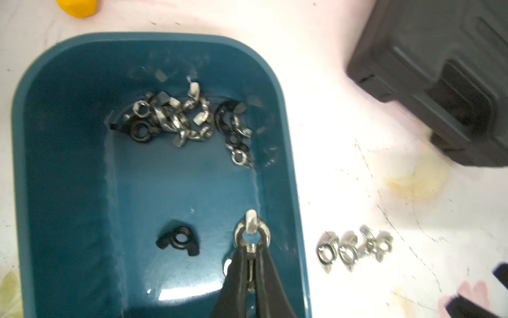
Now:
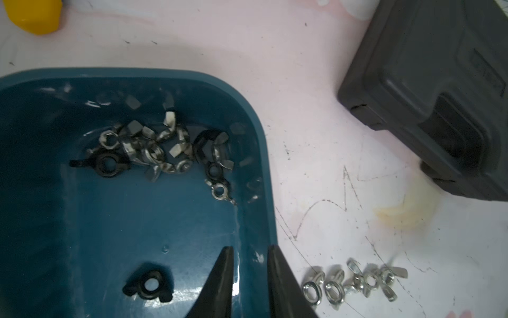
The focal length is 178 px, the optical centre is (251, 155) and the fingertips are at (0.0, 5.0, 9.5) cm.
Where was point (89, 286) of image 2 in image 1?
[127, 238]
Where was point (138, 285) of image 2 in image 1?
[170, 237]
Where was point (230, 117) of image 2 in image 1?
[248, 88]
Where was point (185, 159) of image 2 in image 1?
[208, 126]
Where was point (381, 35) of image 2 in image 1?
[388, 7]
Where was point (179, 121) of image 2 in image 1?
[202, 92]
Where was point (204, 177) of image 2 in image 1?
[225, 144]
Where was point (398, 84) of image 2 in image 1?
[405, 50]
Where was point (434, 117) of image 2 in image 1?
[443, 87]
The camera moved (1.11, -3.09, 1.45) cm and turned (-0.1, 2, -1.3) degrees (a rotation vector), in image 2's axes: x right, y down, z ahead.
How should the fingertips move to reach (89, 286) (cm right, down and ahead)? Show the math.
Same point in image 1: (127, 238)
Lens distortion: small
Without the rotation = (127, 238) rotated by (0.1, -2, 1.3) degrees = (116, 237)
Disparity in y = 237 − 286 = -49 px
Pixels from centre = 237 − 155 = 82 px
Depth = (focal length × move down − pixels from centre × move ahead) ÷ disparity = (178 × (-3.09) − 82 × 1.45) ÷ (-49) = (-550.02 − 118.9) ÷ (-49) = -668.92 ÷ (-49) = 13.7 cm
Right of the camera ≈ -12.5 cm
Down from the camera ≈ 9.4 cm
From the fingertips = (right, down, depth) − fingertips = (-12.5, 9.4, 13.7) − (0.0, 5.0, 9.5) = (-12.5, 4.4, 4.2) cm
Is that point where the fingertips would close? no
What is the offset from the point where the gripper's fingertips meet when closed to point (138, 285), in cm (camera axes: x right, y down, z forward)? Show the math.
Same point in image 1: (170, 237)
Lens distortion: small
Without the rotation = (170, 237) rotated by (0.1, -2, 1.3) degrees = (161, 236)
Disparity in y = 236 − 285 = -49 px
Pixels from centre = 236 − 155 = 81 px
Depth = (focal length × move down − pixels from centre × move ahead) ÷ disparity = (178 × (-3.09) − 81 × 1.45) ÷ (-49) = (-550.02 − 117.45) ÷ (-49) = -667.47 ÷ (-49) = 13.6 cm
Right of the camera ≈ -8.6 cm
Down from the camera ≈ 9.3 cm
From the fingertips = (right, down, depth) − fingertips = (-8.6, 9.3, 13.6) − (0.0, 5.0, 9.5) = (-8.6, 4.3, 4.1) cm
Is that point where the fingertips would close? no
